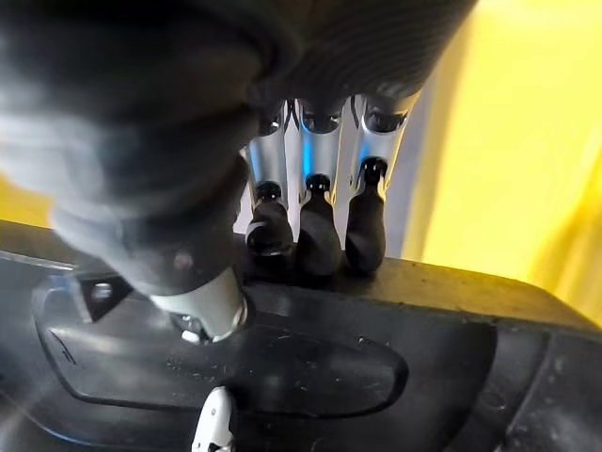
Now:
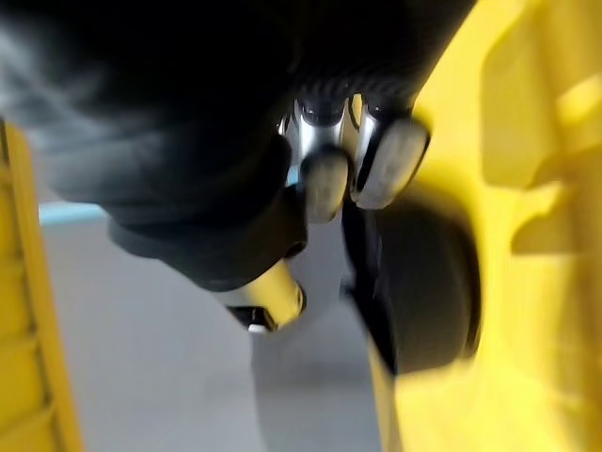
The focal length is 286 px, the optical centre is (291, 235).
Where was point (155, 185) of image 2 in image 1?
on the gripper
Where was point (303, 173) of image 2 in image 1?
on the gripper
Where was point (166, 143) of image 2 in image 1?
on the gripper
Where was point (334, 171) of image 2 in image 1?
moved
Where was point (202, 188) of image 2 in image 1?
on the gripper
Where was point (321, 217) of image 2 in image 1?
moved
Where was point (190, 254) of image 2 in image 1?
on the gripper
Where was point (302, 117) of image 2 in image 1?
on the gripper
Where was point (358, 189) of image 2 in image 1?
on the gripper
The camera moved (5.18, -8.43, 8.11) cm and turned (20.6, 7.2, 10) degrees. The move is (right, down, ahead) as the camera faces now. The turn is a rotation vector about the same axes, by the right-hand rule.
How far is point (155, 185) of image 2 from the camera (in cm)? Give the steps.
In image 1: it moves with the camera, so can't triangulate
Depth ≈ 6.6 cm
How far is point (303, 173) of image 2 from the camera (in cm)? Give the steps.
In image 1: it moves with the camera, so can't triangulate
Depth ≈ 10.1 cm
